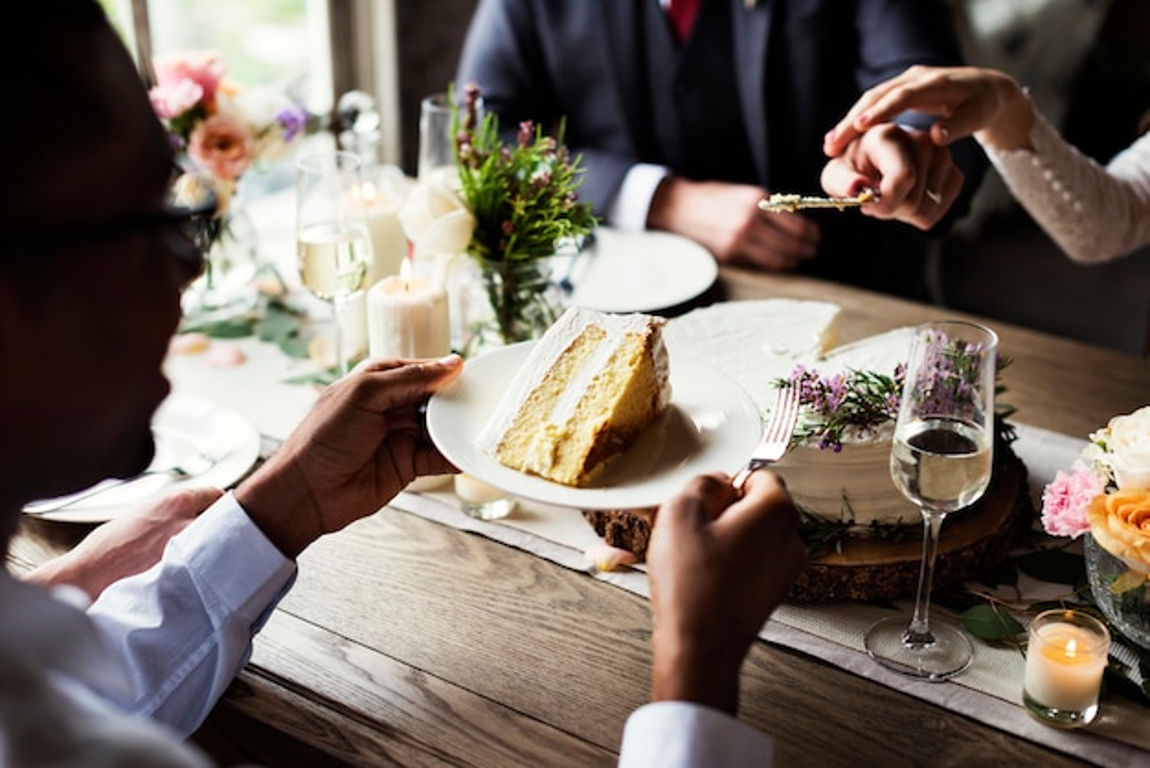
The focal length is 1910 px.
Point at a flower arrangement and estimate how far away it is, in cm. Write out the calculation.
Position in the image: (502, 217)
Edges: (476, 87), (522, 338)
Apparent span = √((522 − 476)² + (338 − 87)²) = 255 px
Real span ≈ 20.7 cm
Depth = focal length × real span ÷ apparent span = 1910 × 20.7 ÷ 255 = 155.0 cm
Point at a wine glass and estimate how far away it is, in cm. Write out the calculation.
Position in the image: (939, 476)
Edges: (917, 675), (958, 322)
Apparent span = √((958 − 917)² + (675 − 322)²) = 355 px
Real span ≈ 21.6 cm
Depth = focal length × real span ÷ apparent span = 1910 × 21.6 ÷ 355 = 116.2 cm
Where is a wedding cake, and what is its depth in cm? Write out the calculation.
Position in the image: (838, 451)
Edges: (695, 311), (967, 576)
Apparent span = √((967 − 695)² + (576 − 311)²) = 380 px
Real span ≈ 25.7 cm
Depth = focal length × real span ÷ apparent span = 1910 × 25.7 ÷ 380 = 129.2 cm
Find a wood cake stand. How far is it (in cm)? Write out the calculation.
Position in the image: (888, 557)
Edges: (608, 542), (1027, 528)
Apparent span = √((1027 − 608)² + (542 − 528)²) = 419 px
Real span ≈ 28.3 cm
Depth = focal length × real span ÷ apparent span = 1910 × 28.3 ÷ 419 = 129.0 cm
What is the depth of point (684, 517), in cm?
109.8
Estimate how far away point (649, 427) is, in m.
1.24
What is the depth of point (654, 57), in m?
2.05
